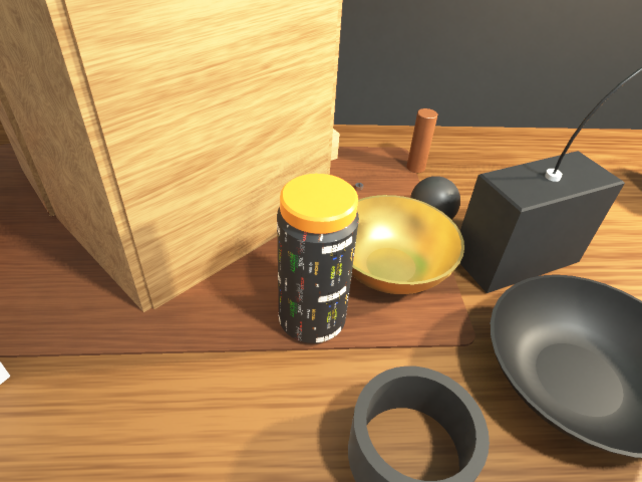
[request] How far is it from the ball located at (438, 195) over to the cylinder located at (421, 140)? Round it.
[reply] 12 cm
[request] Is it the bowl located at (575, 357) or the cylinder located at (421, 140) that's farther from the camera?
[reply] the cylinder
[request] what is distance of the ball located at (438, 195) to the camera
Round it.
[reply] 52 cm
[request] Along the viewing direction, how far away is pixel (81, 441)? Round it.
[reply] 36 cm
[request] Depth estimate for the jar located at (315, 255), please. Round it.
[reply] 35 cm
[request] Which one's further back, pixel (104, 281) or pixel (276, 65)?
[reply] pixel (104, 281)
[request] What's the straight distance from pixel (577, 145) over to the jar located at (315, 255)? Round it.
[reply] 56 cm
